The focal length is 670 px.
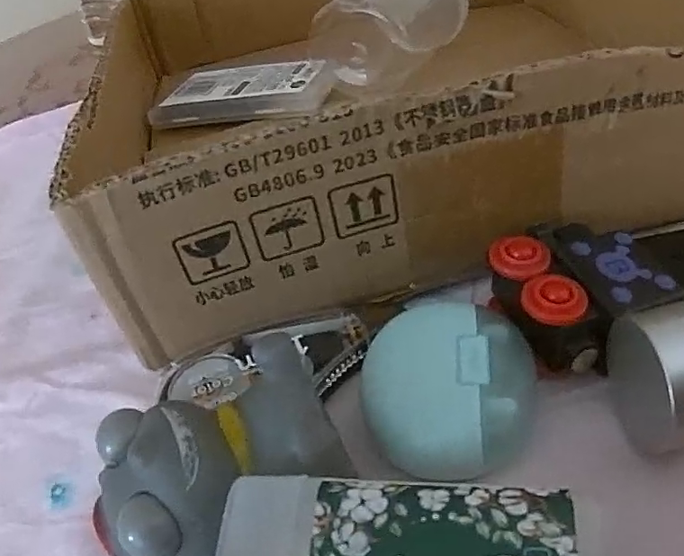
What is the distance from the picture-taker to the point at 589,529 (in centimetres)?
12.1

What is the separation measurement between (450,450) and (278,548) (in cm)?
6.0

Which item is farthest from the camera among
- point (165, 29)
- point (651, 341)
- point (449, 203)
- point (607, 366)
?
point (165, 29)

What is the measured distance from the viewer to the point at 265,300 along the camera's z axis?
21.8 cm

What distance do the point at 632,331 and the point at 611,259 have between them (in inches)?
1.53

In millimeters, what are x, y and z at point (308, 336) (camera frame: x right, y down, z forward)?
(-11, 19, 216)

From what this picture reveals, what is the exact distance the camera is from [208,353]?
218 millimetres

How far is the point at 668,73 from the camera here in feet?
0.63

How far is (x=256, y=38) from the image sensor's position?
1.313 feet

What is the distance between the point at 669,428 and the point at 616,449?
2.9 centimetres

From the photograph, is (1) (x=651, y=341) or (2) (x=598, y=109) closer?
(1) (x=651, y=341)

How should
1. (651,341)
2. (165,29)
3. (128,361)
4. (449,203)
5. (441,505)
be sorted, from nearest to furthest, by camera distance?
(441,505) < (651,341) < (449,203) < (128,361) < (165,29)

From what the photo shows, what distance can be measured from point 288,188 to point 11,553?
0.14 m

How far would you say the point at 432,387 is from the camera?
7.06 inches

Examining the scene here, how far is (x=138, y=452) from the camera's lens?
0.15 m

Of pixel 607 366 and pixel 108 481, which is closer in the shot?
pixel 108 481

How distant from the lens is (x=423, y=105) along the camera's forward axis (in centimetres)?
18.7

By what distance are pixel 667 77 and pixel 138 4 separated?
299 mm

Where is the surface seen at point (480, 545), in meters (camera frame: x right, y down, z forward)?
(0.027, 0.052, 0.122)

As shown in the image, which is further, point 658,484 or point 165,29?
point 165,29

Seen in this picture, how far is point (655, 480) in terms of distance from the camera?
168mm

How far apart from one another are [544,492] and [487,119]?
0.11 meters

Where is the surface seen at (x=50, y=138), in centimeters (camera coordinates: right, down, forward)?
(-18.2, -9.4, 39.0)
